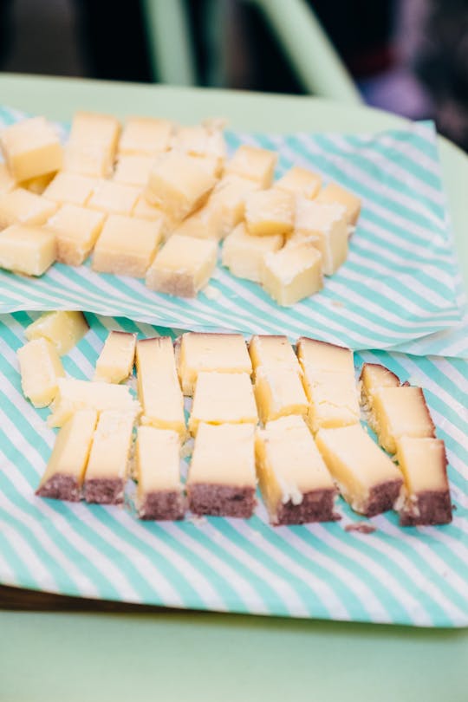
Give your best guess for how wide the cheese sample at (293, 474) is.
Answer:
0.018 m
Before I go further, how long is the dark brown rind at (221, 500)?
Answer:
0.017 m
